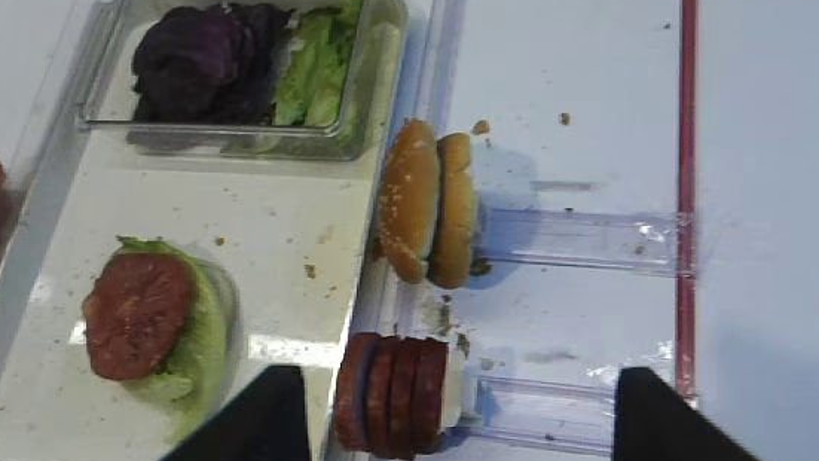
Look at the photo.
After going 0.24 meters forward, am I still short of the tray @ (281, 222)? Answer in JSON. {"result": true}
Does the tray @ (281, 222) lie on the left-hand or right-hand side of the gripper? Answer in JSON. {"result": "left"}
